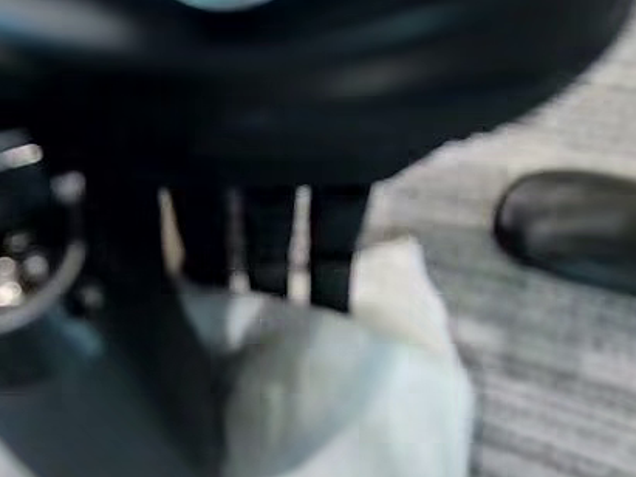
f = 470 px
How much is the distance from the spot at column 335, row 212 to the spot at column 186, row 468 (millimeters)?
Around 78 mm, point to point.
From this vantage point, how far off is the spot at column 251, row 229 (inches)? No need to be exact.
The camera is 5 in from the spot at column 251, row 229.
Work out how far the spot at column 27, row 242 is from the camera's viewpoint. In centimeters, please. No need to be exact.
Its depth is about 5 cm.
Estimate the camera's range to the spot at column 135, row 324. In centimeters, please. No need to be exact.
Estimated at 6 cm.
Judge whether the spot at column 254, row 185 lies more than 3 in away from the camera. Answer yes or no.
No.
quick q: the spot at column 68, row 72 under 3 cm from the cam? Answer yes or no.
No.
